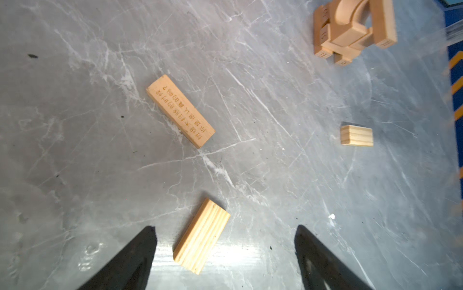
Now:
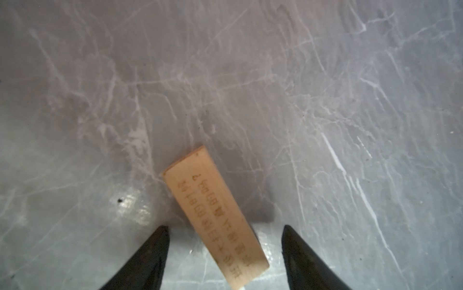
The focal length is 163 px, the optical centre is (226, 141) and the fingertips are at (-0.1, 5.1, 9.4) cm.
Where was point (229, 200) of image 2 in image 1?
[185, 99]
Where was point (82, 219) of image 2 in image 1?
[100, 131]
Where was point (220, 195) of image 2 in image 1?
[179, 96]
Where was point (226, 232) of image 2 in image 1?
[187, 114]
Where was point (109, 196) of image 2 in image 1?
[115, 115]
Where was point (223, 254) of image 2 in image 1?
[188, 127]
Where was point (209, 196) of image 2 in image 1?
[174, 97]
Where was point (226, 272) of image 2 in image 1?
[193, 137]
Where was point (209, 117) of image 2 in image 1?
[165, 66]
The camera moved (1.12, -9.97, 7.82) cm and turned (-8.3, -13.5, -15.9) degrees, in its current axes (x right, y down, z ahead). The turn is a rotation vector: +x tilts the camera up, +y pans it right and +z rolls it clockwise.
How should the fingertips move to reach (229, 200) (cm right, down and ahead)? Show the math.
Same point in image 1: (185, 99)
Lens distortion: small
With the camera's turn undone = (185, 99) rotated by (8.3, 13.5, 15.9) degrees = (239, 69)
Parallax in y = 69 - 200 = -131 px
Pixels from centre = 69 - 141 = -72 px
Depth = (focal length * move down - pixels from centre * move ahead) / parallax = (163 * (-9.97) - (-72) * 7.82) / (-131) = (-1625.11 - (-563.04)) / (-131) = -1062.07 / (-131) = 8.1 cm
Right of the camera ≈ 0.2 cm
Down from the camera ≈ 2.7 cm
From the fingertips = (right, down, depth) - fingertips = (0.2, 2.7, 8.1) - (-0.1, 5.1, 9.4) = (0.3, -2.4, -1.3) cm
Is that point where the fingertips would close? no
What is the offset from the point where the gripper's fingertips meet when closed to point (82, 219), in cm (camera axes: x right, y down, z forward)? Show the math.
Same point in image 1: (100, 131)
Lens distortion: small
With the camera's turn undone = (100, 131) rotated by (8.3, 13.5, 15.9) degrees = (159, 84)
Parallax in y = 84 - 219 = -135 px
Pixels from centre = 84 - 141 = -57 px
Depth = (focal length * move down - pixels from centre * move ahead) / parallax = (163 * (-9.97) - (-57) * 7.82) / (-135) = (-1625.11 - (-445.74)) / (-135) = -1179.37 / (-135) = 8.7 cm
Right of the camera ≈ -7.7 cm
Down from the camera ≈ 3.9 cm
From the fingertips = (right, down, depth) - fingertips = (-7.7, 3.9, 8.7) - (-0.1, 5.1, 9.4) = (-7.6, -1.2, -0.7) cm
Is that point where the fingertips would close? no
